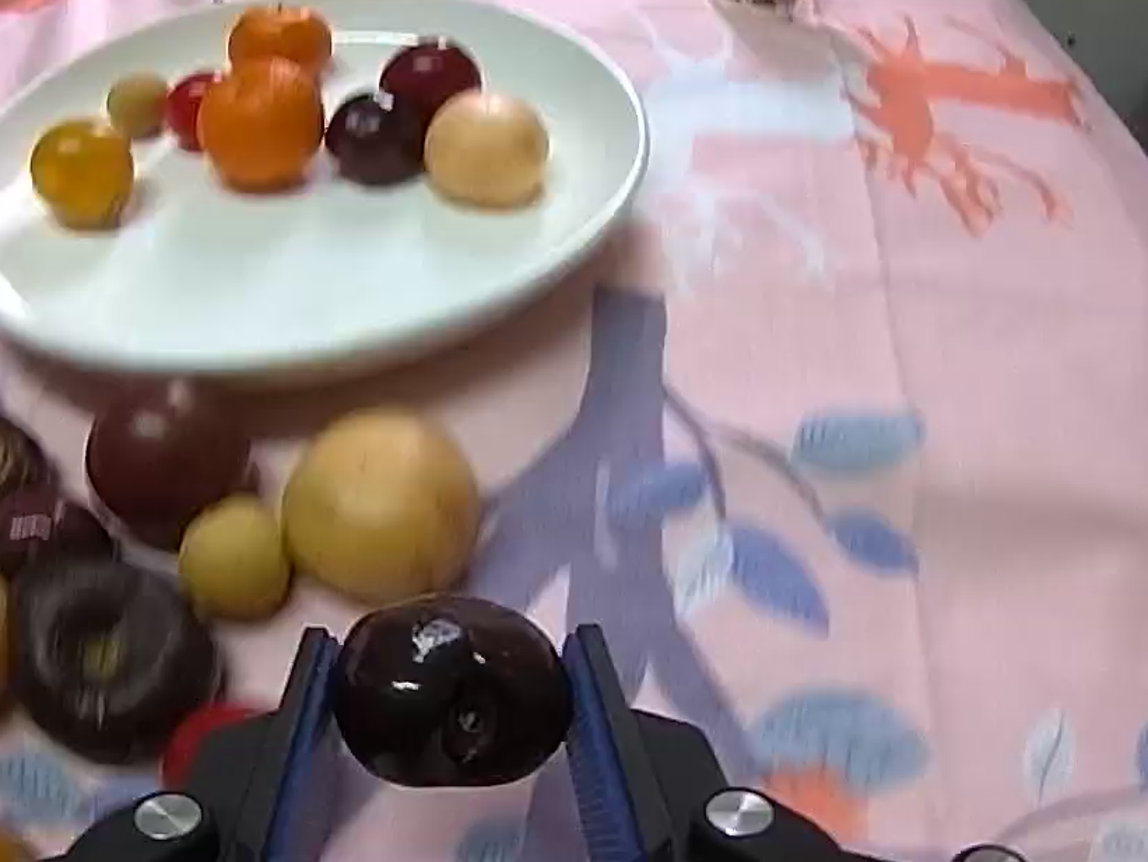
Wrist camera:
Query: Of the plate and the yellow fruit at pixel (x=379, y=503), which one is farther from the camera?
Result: the plate
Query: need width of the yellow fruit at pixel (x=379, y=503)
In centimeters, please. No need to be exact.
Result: ~4 cm
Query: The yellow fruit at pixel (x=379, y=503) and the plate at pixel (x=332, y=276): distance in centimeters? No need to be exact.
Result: ~11 cm
